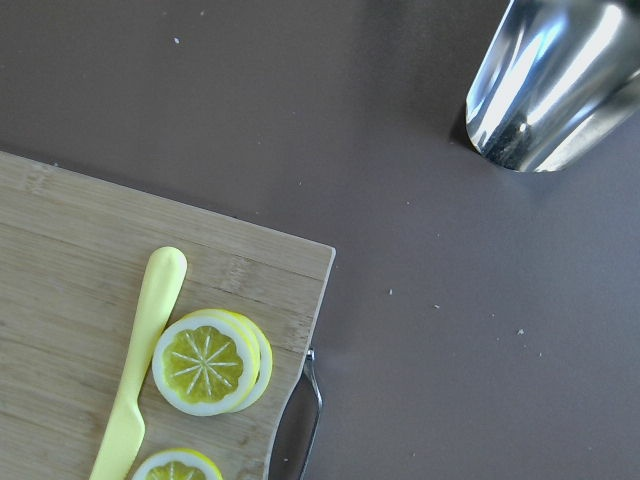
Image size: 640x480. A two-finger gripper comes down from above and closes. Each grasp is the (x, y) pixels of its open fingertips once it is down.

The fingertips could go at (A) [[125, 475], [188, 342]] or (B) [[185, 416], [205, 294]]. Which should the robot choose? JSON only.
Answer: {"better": "B", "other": "finger_hits_object"}

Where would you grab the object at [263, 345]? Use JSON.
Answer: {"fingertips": [[169, 305], [263, 419]]}

